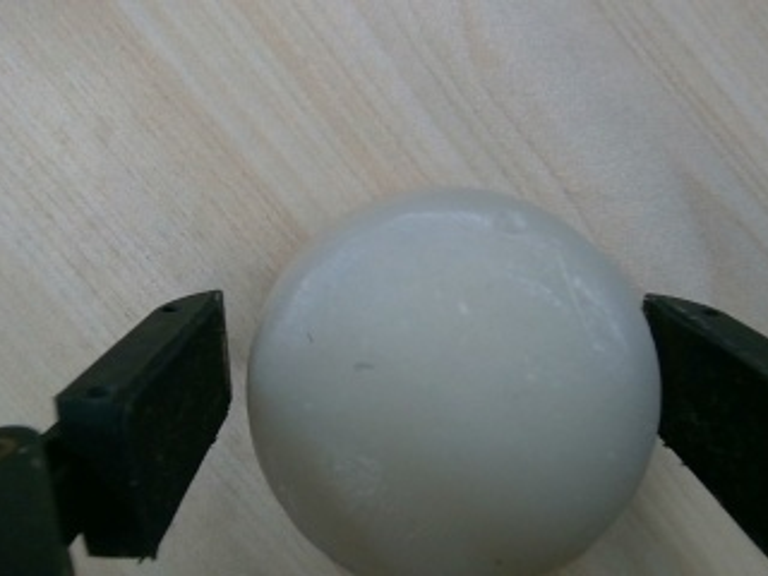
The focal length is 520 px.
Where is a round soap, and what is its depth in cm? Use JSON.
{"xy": [452, 390], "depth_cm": 7.4}
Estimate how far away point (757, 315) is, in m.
0.111
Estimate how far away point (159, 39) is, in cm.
11.1
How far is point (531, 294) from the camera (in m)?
0.076
